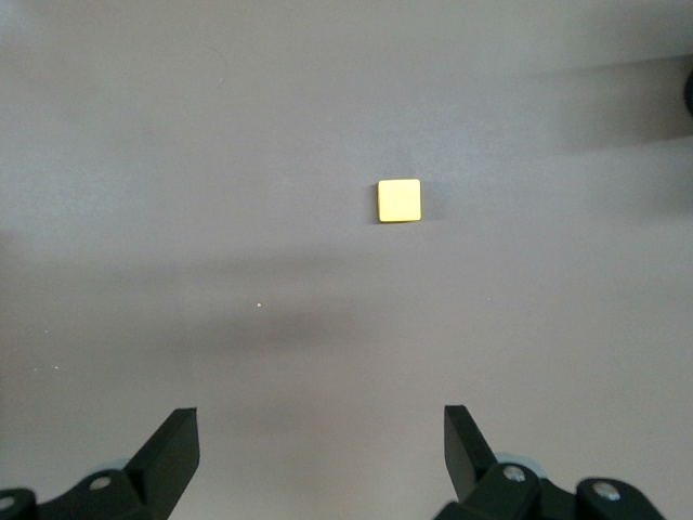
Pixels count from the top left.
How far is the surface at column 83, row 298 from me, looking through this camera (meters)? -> Approx. 0.589 meters
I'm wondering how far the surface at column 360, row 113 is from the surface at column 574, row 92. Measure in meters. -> Approx. 0.271 meters
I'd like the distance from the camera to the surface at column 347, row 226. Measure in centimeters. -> Approx. 56.0 centimeters
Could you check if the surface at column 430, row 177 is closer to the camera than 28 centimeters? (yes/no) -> No
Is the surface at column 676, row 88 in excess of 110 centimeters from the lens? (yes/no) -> No
